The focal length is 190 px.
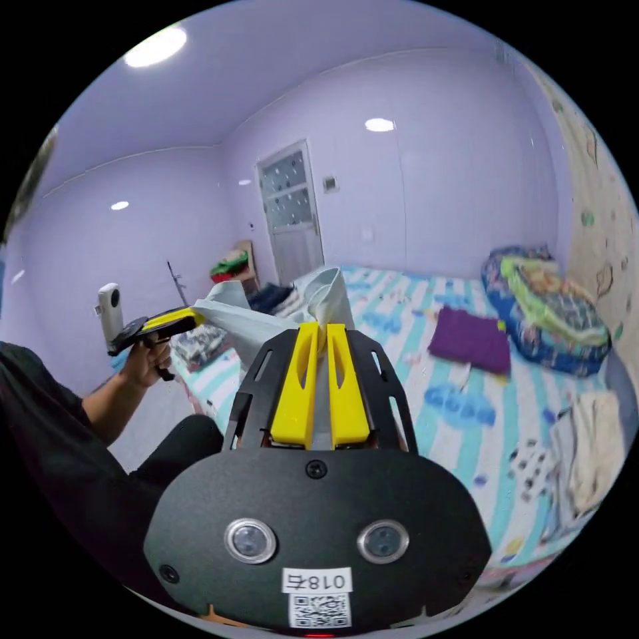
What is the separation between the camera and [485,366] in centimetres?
49.1

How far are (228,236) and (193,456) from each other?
3.27 m

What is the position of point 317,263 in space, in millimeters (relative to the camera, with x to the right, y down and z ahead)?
(-57, -741, 2150)

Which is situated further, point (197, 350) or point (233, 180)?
point (233, 180)

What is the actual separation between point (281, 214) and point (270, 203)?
0.26m

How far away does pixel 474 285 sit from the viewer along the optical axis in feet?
3.71

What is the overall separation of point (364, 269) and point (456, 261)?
84.3cm

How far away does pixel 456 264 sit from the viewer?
1.25 metres

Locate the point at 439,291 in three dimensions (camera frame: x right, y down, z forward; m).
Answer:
(0.811, -0.243, 1.131)

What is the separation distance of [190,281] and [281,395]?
314.9cm

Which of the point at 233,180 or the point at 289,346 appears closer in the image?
the point at 289,346

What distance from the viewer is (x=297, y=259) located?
230.9 cm

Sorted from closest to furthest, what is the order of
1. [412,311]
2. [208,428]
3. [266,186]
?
1. [208,428]
2. [412,311]
3. [266,186]

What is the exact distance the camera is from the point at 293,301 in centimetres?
115.1

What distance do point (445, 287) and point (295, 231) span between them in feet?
5.81

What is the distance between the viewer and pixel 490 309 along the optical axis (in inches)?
33.06

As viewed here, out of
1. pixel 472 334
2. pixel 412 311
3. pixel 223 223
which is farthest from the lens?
pixel 223 223

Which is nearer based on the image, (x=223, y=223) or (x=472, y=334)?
(x=472, y=334)

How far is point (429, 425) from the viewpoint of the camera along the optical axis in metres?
0.42

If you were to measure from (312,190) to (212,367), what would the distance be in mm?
1916

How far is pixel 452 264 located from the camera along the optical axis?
49.85 inches

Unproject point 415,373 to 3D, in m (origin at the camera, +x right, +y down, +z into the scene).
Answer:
(0.324, 0.164, 0.593)

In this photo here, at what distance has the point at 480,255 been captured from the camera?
108.4cm
